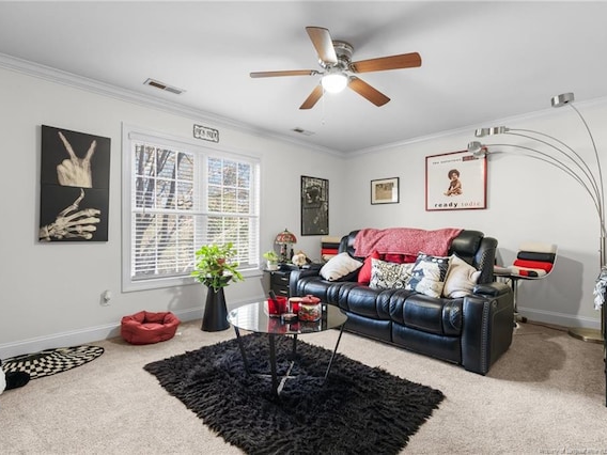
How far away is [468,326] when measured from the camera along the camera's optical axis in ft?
8.26

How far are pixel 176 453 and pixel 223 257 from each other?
2.29m

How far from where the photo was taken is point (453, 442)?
1691 millimetres

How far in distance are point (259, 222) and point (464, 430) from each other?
136 inches

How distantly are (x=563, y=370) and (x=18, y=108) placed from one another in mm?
5044

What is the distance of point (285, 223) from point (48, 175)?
2.89 m

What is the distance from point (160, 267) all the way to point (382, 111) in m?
3.19

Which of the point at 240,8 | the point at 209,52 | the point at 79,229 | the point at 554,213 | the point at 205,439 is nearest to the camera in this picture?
the point at 205,439

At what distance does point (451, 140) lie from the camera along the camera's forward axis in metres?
4.59

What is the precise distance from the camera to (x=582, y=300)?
11.6ft

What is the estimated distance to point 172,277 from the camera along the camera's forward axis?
3.82 metres

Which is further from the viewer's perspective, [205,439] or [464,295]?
[464,295]

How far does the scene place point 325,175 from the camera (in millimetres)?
5652

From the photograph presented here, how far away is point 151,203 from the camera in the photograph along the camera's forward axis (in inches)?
146

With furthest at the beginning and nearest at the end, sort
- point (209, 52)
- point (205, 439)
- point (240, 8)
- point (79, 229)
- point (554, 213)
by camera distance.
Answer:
point (554, 213), point (79, 229), point (209, 52), point (240, 8), point (205, 439)

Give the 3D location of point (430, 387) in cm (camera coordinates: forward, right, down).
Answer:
(227, 90, 113)

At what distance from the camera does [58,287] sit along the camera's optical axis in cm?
306

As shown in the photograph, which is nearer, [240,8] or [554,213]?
[240,8]

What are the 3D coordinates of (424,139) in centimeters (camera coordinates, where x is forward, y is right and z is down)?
(485, 184, -133)

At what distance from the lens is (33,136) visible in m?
2.93

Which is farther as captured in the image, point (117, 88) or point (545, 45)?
point (117, 88)

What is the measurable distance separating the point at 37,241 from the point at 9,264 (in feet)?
0.87

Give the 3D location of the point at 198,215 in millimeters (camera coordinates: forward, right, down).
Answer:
(4072, -1308, -154)
